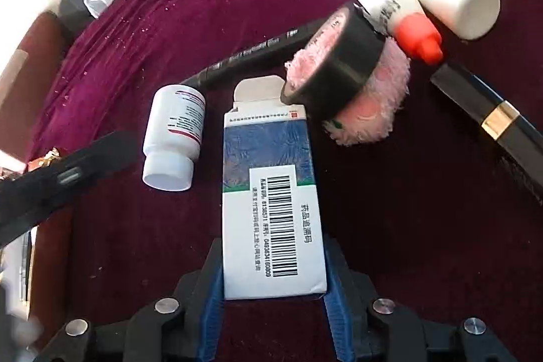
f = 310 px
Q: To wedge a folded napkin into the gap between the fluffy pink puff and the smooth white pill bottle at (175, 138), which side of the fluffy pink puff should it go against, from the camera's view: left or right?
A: left
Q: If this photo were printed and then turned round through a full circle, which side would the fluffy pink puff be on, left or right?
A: right
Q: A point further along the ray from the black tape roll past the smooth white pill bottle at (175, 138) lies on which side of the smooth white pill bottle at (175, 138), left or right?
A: left
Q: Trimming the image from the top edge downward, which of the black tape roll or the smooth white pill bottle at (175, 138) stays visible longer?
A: the smooth white pill bottle
